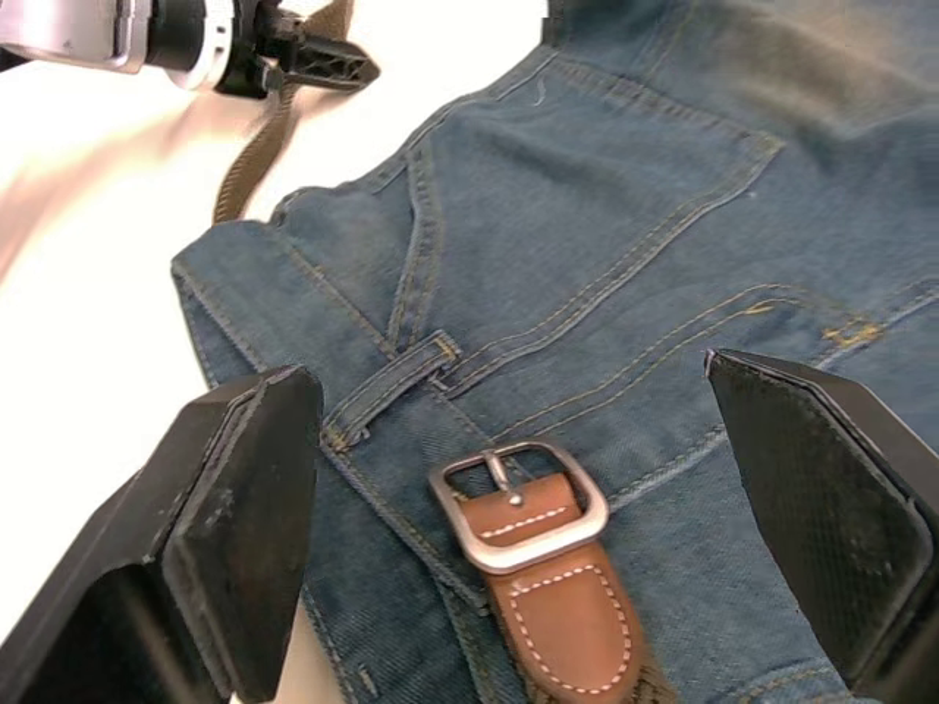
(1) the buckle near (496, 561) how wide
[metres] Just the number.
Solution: 0.041
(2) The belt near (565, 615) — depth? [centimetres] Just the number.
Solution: 14.0
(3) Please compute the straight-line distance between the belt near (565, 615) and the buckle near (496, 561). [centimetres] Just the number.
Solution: 2.1
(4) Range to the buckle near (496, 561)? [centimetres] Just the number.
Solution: 14.4
